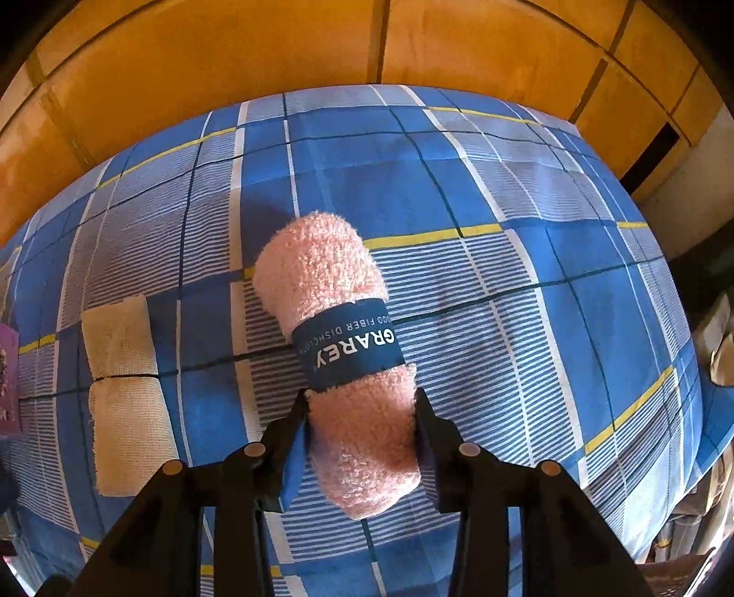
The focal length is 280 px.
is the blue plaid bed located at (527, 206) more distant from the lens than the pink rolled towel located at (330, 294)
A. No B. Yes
B.
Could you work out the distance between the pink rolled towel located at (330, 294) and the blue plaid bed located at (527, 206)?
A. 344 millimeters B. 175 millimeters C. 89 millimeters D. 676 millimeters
B.
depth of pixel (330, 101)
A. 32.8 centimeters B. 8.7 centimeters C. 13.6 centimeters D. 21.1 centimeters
D.
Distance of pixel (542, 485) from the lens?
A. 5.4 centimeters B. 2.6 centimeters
A.
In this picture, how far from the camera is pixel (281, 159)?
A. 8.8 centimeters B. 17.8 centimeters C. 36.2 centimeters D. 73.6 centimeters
B.
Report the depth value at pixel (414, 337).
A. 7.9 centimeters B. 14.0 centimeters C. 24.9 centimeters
B.
